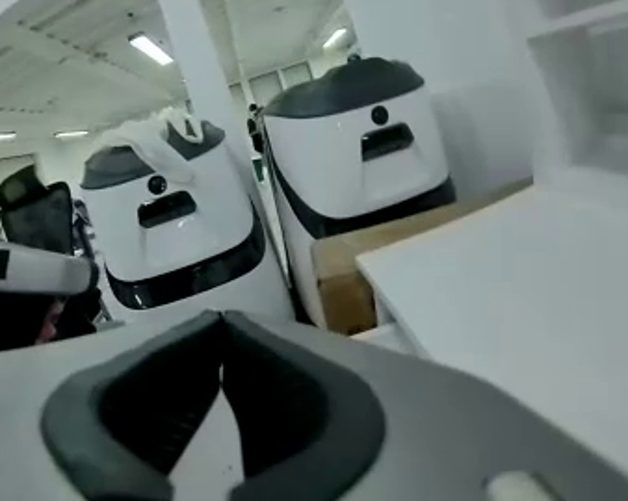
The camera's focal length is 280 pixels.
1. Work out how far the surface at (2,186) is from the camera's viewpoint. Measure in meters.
roughly 0.802m
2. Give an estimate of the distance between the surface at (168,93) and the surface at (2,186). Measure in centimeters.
roughly 454.9cm
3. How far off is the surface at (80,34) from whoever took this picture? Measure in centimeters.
roughly 157.8cm
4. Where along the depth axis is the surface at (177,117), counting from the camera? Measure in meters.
roughly 0.693m
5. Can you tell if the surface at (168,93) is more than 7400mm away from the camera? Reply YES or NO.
NO
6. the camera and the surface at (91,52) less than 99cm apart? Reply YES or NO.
NO
